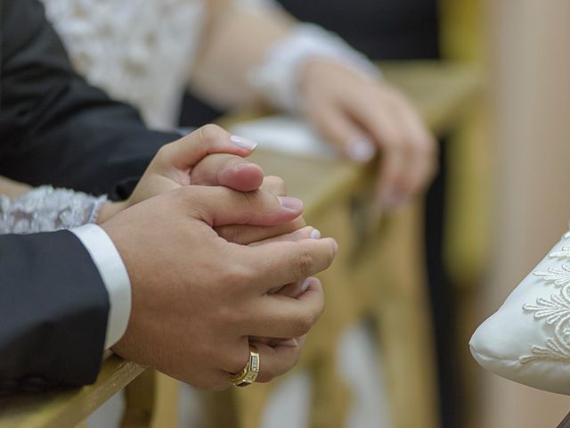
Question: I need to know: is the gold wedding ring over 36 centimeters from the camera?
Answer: Yes.

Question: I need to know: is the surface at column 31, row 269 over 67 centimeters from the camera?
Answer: No.

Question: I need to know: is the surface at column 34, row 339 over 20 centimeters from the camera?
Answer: Yes.

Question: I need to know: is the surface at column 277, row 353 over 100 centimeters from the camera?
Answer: No.

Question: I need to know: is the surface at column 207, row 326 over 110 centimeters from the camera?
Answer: No.

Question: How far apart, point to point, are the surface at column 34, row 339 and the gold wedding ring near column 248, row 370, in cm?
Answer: 8.3 centimeters.

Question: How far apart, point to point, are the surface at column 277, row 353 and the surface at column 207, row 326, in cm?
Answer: 3.7 centimeters.

